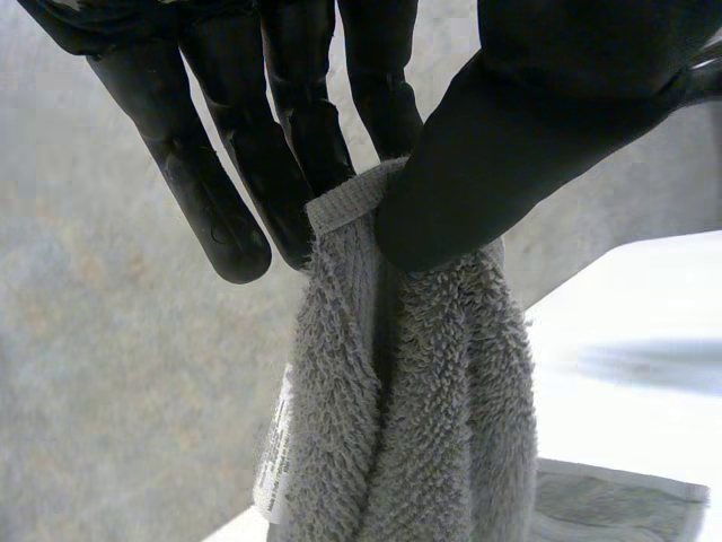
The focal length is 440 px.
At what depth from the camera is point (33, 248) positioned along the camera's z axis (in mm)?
609

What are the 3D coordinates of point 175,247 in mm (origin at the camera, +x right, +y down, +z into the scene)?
(-286, -41, 676)

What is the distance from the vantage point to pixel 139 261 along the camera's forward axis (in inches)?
25.85

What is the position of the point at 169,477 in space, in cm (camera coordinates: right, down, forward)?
(-28.6, 30.1, 65.4)

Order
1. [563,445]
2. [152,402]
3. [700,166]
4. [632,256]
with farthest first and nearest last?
[700,166] > [632,256] > [152,402] > [563,445]

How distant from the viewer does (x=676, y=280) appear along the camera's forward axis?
2.363ft

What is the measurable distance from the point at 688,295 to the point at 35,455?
0.96 meters

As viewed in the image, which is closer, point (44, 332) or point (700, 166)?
point (44, 332)

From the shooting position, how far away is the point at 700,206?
113.2 cm

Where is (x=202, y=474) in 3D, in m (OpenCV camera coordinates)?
(-0.243, 0.305, 0.671)

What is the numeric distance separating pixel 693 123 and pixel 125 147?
1.32 meters

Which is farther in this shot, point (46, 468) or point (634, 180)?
point (634, 180)

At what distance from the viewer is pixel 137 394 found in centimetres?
64.5

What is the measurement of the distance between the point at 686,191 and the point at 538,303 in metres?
0.57

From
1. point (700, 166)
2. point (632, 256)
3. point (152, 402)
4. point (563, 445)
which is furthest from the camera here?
point (700, 166)

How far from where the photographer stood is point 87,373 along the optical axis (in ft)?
2.05

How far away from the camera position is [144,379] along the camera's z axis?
65.0cm

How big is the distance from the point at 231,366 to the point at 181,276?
16.0cm

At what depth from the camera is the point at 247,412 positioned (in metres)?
0.70

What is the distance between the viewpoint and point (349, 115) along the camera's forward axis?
79.5 cm

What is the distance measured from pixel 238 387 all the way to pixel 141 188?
34.0cm

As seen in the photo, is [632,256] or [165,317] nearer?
[165,317]

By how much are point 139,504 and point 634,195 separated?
1174mm
